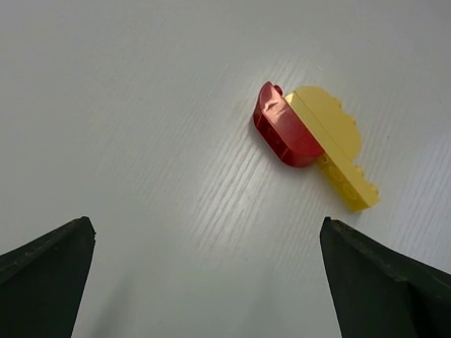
<question>Splitting the photo down the middle, which half would be wrong to throw away if the yellow lego @ (x=333, y=140) is needed, left or right? Format: JSON</question>
<answer>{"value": "right"}</answer>
<question>After spinning the image half a turn, is the yellow lego @ (x=333, y=140) on the right-hand side? Format: JSON</question>
<answer>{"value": "no"}</answer>
